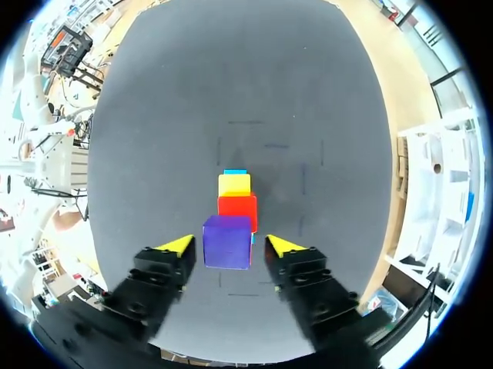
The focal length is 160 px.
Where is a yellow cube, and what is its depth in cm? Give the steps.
Location: (233, 184)
Endpoints: (218, 185), (249, 185)
Apparent size = 249 − 218 = 31 px
True size ≈ 2.9 cm
Depth = focal length × true size / apparent size = 160 × 2.9 / 31 = 15.0 cm
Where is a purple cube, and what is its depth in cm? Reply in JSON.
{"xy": [226, 237], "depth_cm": 9.3}
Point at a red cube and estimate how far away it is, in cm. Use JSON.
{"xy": [229, 205], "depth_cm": 12.5}
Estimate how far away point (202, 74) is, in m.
0.242
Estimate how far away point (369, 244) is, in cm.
21.8
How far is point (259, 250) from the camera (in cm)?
23.9
